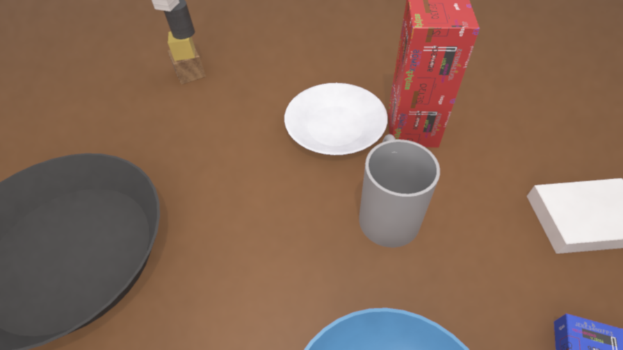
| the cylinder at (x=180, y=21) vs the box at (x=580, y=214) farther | cylinder |
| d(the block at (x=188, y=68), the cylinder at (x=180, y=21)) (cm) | 7.7 |
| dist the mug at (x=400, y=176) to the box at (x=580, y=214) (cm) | 20.5 |
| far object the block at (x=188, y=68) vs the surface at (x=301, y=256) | block at (x=188, y=68) |
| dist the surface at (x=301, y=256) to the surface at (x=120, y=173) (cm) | 25.6 |
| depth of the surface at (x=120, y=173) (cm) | 48.5 |
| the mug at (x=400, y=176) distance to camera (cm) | 44.2 |
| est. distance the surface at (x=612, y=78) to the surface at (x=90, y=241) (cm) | 79.7 |
